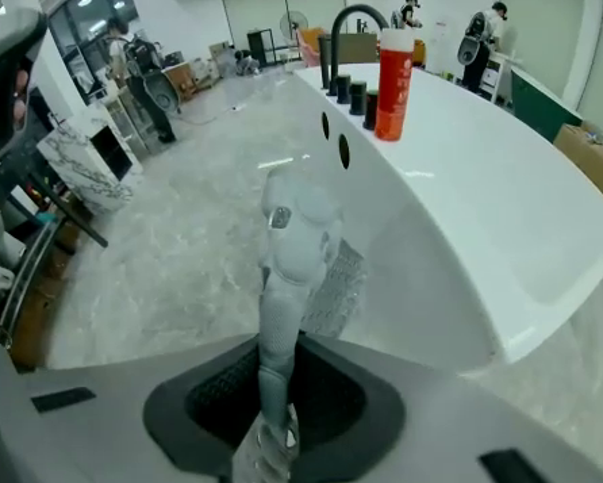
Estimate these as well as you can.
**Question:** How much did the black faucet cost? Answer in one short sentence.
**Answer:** I can't tell the faucet's price from a photo.

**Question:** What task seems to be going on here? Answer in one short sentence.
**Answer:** A gloved hand or gripper seems to be working beside a white bathtub, perhaps to clean it or handle something near it.

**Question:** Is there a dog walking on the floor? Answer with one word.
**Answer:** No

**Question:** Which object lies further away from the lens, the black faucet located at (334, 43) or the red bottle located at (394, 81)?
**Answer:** black faucet

